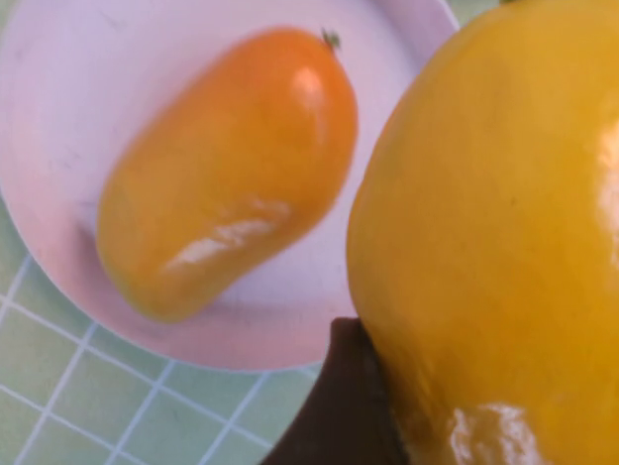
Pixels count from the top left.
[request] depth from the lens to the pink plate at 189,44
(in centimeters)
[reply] 22.8cm
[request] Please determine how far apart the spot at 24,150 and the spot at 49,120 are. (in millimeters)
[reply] 15mm
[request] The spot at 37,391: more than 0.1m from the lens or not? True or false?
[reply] true
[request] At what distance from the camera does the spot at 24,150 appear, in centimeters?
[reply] 24.1cm
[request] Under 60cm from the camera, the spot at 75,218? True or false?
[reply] true
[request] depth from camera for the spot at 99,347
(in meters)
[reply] 0.282m
